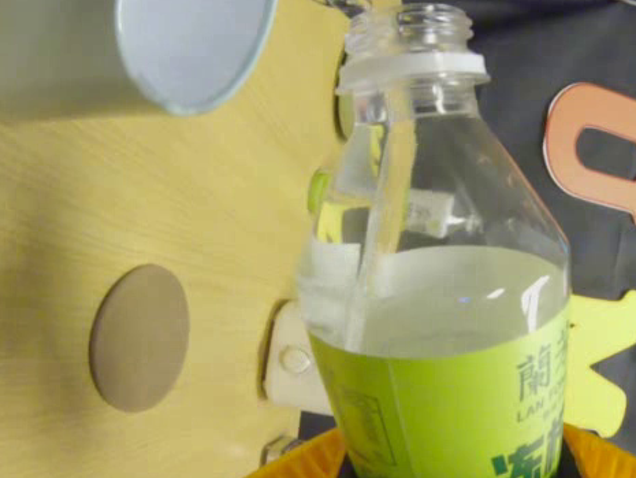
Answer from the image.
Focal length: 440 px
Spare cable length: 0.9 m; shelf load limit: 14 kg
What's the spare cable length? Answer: 0.9 m
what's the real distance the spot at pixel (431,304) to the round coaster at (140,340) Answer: roughly 22.9 centimeters
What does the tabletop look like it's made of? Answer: Light wood or wood-look laminate
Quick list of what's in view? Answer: A clear bottle with a green label, a pale cup, a brown round disc, a light wood-look tabletop, a beige object, orange and yellow shapes, and parts of an orange gripper.
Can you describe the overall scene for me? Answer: The view looks sideways across a light wood-look surface, with a labelled clear bottle up close and orange gripper parts at the bottom edge. A pale cup and a flat brown disc are on the surface. Orange and yellow shapes show against a dark background on the right.
